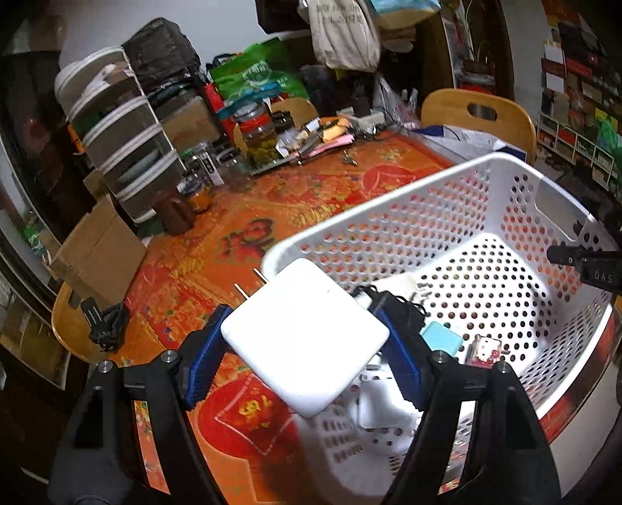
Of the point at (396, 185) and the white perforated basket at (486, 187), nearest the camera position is the white perforated basket at (486, 187).
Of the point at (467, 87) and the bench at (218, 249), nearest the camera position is the bench at (218, 249).
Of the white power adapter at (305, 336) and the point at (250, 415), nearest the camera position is the white power adapter at (305, 336).
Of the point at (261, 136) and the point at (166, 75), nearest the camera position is the point at (261, 136).
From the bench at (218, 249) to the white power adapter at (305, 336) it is 16.6 in.
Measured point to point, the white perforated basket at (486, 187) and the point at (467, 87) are 81.6 in apart.
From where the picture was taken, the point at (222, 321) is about 3.9 in away.
